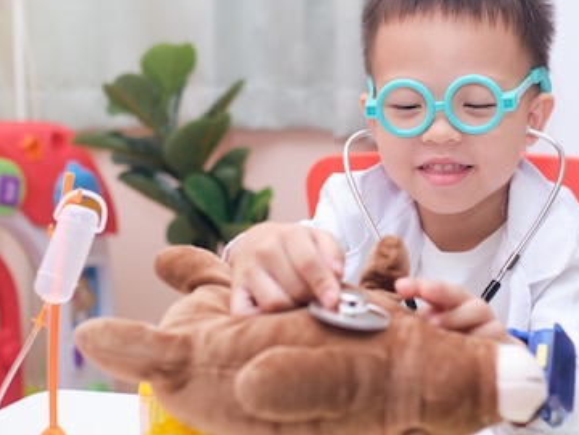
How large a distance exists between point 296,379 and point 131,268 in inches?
64.6

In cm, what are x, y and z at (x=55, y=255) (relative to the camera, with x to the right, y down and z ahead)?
(-14, 2, 52)

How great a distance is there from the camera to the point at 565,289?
0.71m

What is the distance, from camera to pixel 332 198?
89cm

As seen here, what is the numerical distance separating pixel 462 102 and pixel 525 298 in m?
0.20

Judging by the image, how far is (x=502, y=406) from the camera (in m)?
0.43

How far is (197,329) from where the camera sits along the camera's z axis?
470 mm

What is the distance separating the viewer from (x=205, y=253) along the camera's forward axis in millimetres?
565

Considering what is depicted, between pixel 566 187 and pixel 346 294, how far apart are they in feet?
1.50

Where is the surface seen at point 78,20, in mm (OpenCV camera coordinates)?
(-472, -441, 1916)

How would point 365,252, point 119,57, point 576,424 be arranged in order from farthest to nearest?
1. point 119,57
2. point 365,252
3. point 576,424

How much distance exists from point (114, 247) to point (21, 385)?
0.44 metres

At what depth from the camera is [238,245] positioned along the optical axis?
1.87 feet

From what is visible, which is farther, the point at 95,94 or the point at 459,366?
the point at 95,94

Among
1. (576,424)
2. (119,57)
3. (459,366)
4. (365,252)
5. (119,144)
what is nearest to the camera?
(459,366)

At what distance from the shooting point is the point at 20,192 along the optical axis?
60.4 inches

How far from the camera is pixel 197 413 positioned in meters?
0.46

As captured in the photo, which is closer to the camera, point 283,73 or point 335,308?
point 335,308

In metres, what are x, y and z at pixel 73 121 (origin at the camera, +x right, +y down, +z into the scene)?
(-0.49, -0.22, 1.95)

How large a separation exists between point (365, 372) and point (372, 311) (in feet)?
0.13

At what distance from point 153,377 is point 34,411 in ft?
1.15

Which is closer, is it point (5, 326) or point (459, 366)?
point (459, 366)

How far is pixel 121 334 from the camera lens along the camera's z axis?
17.7 inches
